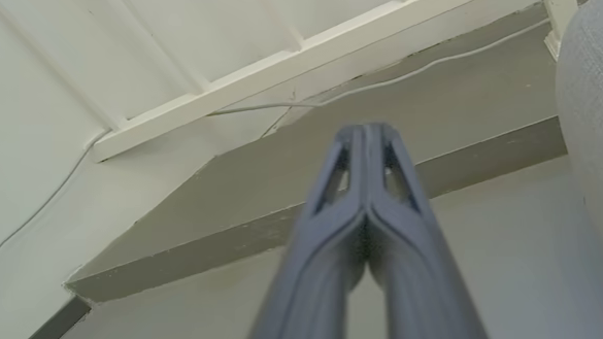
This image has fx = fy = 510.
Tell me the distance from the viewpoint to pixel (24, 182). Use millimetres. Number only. 945
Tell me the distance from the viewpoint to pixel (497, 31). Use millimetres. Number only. 863
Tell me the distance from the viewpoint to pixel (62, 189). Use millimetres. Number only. 983
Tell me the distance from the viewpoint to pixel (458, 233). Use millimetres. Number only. 699
